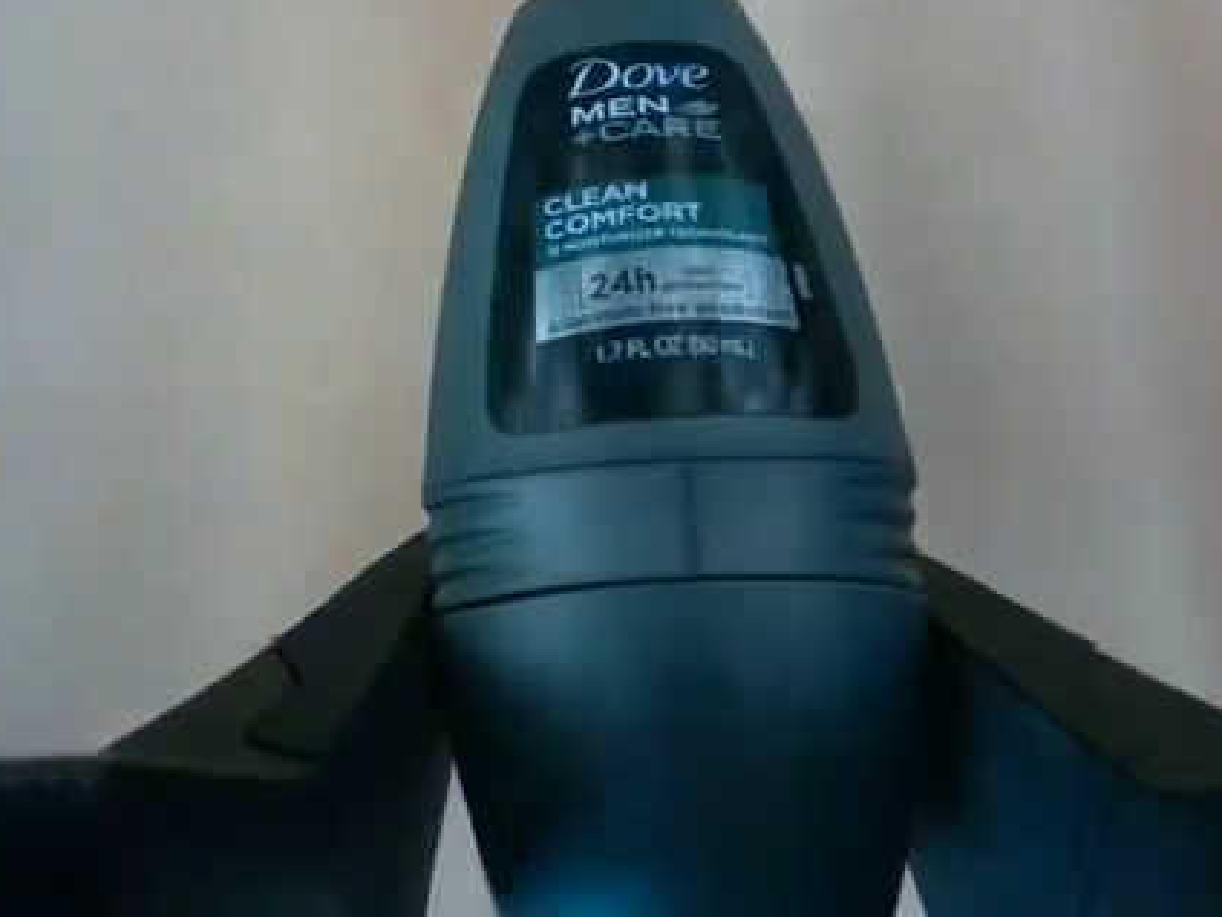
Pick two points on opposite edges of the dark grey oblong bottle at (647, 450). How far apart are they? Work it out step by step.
True size ≈ 4.2 cm
Edges: (427, 470), (901, 429)
Size in pixels = √((901 - 427)² + (470 - 429)²) = 476 px
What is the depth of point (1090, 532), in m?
0.145
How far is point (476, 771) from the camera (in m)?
0.078
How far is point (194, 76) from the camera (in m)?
0.156
